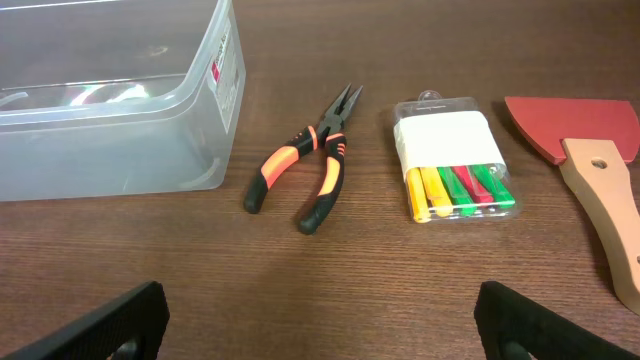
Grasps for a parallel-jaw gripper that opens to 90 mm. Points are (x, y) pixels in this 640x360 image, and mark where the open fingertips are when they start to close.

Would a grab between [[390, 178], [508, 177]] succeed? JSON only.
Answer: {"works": true}

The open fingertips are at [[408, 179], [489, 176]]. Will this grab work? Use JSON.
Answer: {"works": false, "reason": "too_narrow"}

